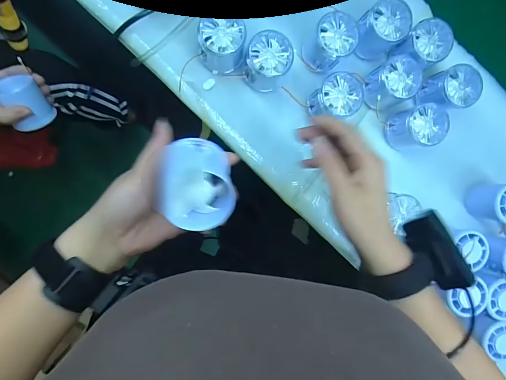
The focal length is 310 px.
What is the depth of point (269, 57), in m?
0.357
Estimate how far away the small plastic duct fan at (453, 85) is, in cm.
40.6
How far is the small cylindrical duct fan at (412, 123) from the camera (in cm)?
41.4
